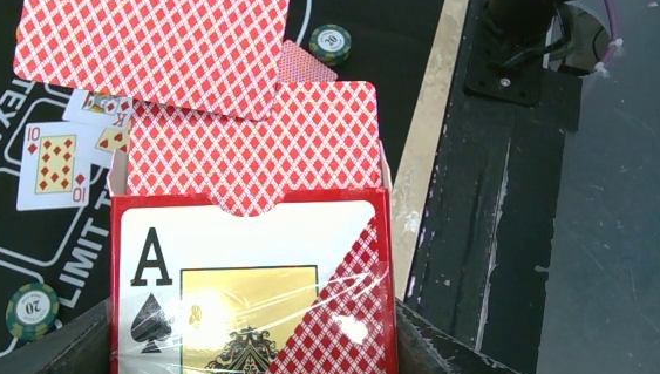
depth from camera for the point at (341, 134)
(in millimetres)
Depth: 125 mm.

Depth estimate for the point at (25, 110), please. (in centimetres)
The depth is 45.5 cm.

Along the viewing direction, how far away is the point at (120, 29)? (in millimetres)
The camera is 119 mm from the point at (120, 29).

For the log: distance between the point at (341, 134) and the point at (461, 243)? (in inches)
My estimate is 13.6 in.

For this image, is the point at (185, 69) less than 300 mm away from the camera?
Yes.

